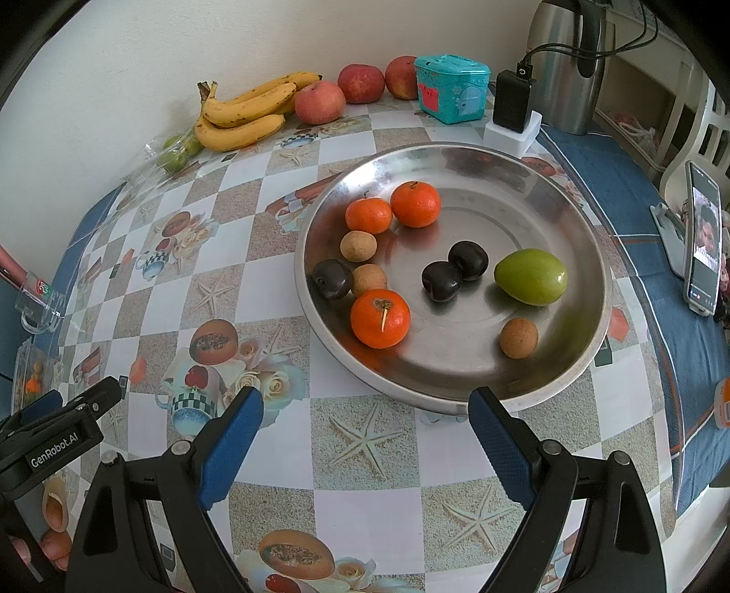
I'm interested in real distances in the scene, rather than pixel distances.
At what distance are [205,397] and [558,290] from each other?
267 millimetres

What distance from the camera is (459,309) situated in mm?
188

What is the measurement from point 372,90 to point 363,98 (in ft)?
0.062

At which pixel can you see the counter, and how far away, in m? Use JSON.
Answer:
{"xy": [365, 438], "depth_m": 0.162}

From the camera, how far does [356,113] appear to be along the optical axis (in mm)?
336

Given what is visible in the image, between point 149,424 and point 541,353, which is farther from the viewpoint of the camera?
point 149,424

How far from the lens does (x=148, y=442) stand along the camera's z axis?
0.578 ft

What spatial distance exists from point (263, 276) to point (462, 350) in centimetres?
17.0

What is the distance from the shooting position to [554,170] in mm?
236

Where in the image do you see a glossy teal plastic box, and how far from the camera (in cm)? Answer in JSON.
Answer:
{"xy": [452, 89], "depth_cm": 24.2}

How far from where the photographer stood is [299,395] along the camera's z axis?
180mm

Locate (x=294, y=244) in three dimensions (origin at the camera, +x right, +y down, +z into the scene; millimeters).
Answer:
(-62, -62, 238)

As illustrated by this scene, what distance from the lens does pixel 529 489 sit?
0.184 feet

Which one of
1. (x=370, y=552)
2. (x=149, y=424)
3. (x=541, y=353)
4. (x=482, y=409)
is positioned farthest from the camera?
(x=149, y=424)

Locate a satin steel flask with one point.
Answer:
(566, 69)

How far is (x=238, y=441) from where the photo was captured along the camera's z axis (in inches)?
3.27

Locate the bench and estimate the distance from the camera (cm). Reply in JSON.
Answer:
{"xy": [365, 507], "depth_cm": 14.2}

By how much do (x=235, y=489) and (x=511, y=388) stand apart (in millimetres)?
194

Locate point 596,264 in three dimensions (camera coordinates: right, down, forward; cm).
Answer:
(17.3, -3.7, 15.2)

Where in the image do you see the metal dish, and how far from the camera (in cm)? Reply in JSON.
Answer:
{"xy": [589, 256], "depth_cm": 16.1}

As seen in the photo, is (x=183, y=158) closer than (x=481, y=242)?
No

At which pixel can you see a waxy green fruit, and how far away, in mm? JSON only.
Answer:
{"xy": [530, 276], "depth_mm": 157}

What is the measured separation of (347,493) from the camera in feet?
0.484
